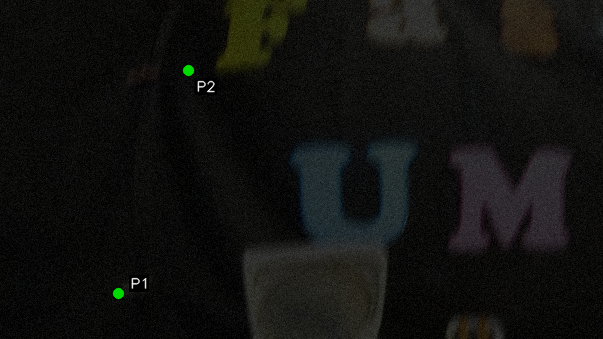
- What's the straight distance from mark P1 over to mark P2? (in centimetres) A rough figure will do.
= 80
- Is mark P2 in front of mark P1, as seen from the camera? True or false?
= false
